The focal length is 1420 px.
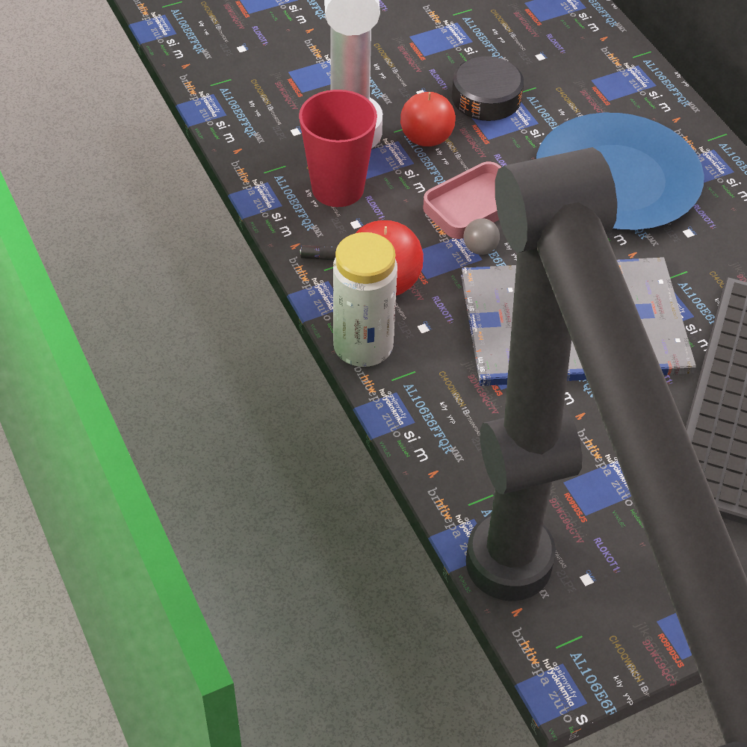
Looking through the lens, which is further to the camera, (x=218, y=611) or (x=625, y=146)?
(x=218, y=611)

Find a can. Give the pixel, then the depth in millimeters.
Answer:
(487, 88), 1691 millimeters

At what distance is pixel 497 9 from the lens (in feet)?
6.037

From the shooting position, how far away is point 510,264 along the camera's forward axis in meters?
1.563

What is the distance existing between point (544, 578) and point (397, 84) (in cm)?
71.6

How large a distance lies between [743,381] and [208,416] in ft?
3.696

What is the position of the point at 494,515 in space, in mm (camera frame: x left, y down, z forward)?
(-106, 124, 1246)

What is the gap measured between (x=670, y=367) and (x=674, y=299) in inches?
3.68

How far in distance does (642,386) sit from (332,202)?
0.762 metres

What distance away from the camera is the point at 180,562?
86.30 inches

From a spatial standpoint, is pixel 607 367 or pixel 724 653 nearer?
pixel 724 653

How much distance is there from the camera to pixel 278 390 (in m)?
2.403

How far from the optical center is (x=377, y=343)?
1439 millimetres

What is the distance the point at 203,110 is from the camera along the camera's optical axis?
1.708 metres

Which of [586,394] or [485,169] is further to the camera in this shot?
[485,169]

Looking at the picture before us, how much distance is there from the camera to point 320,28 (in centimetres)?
180.9

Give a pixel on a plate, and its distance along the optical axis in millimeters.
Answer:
[636,165], 1659 millimeters

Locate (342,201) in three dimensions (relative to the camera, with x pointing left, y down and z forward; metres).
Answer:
(0.035, -0.194, 1.604)

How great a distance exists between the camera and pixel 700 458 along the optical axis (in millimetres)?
1387
